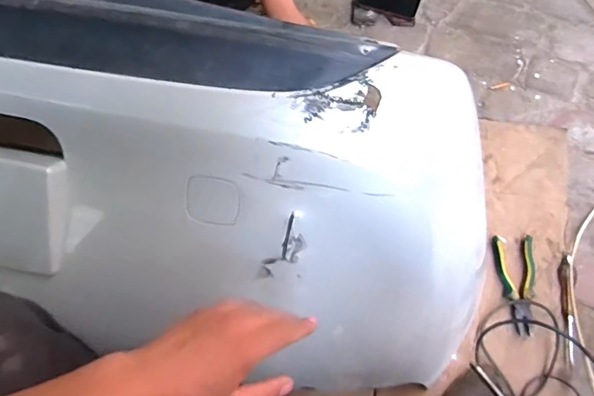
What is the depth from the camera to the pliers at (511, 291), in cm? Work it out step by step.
Opposite edges: (520, 239), (529, 336)
Real size across the line of sight ≈ 19.5 cm
Size in pixels = √((529 − 520)² + (336 − 239)²) = 97 px
Focal length ≈ 460 px
Distance from the camera = focal length × real size / size in pixels = 460 × 19.5 / 97 = 92.5 cm
